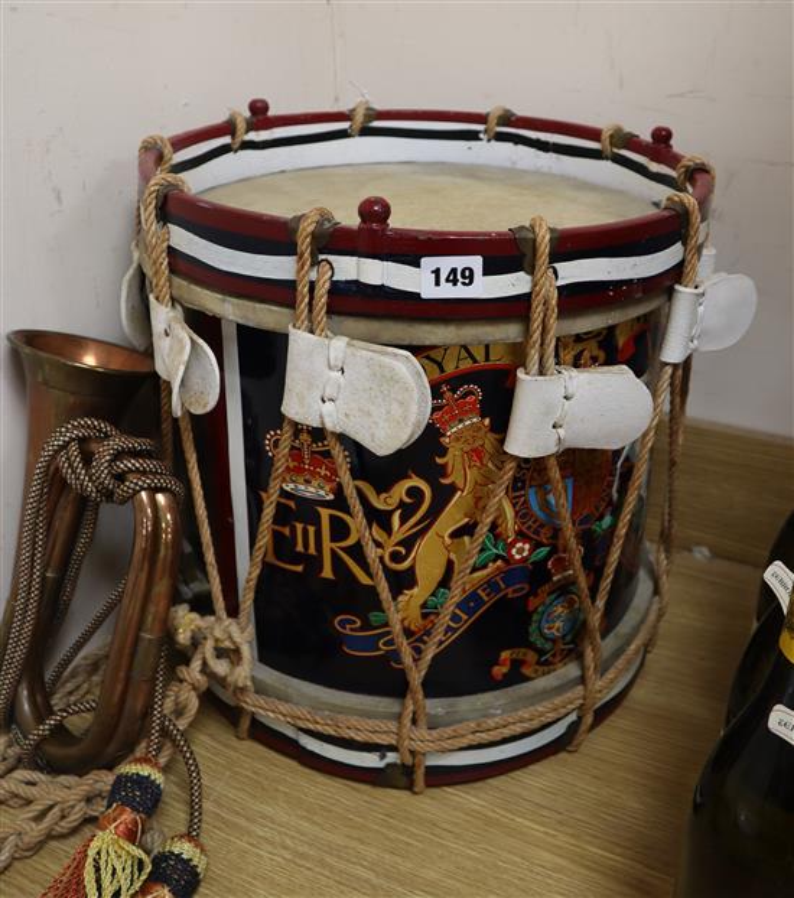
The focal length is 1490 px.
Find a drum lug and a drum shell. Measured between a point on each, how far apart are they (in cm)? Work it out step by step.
Drum lug: pixel (576, 410), depth ≈ 103.1 cm
Drum shell: pixel (412, 523), depth ≈ 108.0 cm
Gap across the image ≈ 13.9 cm
Depth gap = 108.0 − 103.1 = 4.9 cm
Straight-line distance = √(gap across the image² + depth gap²) = √(13.9² + 4.9²) = 14.7 cm
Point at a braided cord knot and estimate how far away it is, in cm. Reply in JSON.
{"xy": [113, 467], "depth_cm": 109.4}
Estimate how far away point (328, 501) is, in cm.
108.1
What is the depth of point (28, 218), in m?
1.17
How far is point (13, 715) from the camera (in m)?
1.18
